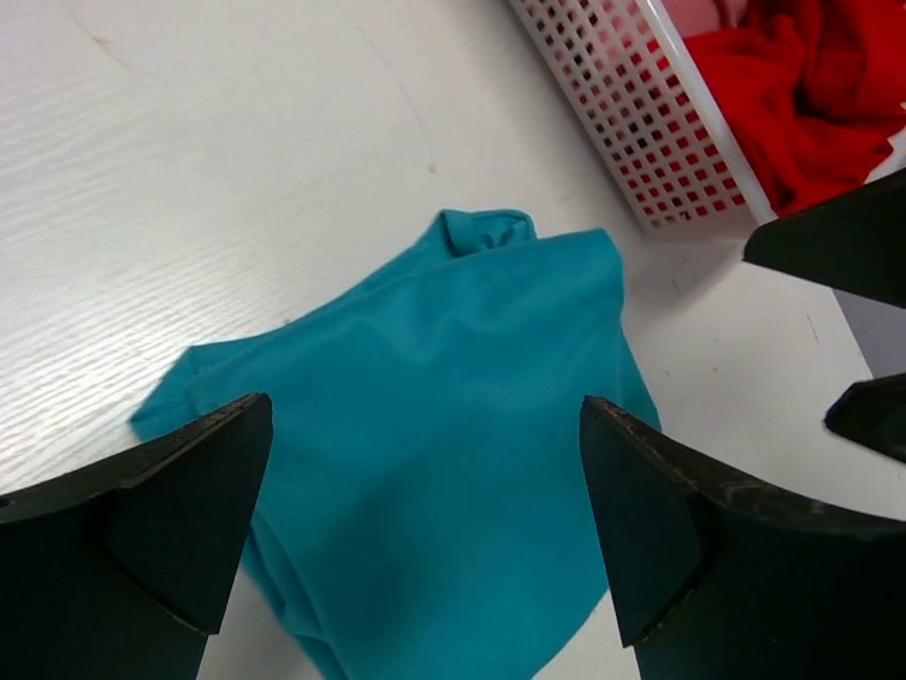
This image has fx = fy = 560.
Ignoring sideways offset, the teal cloth @ (422, 544) is ahead of the fingertips along the gripper's pointing direction by 6mm.
In the photo, the white plastic basket @ (617, 57) is found to the right of the gripper.
Relative to the camera, the white plastic basket @ (617, 57) sits at a depth of 308mm.
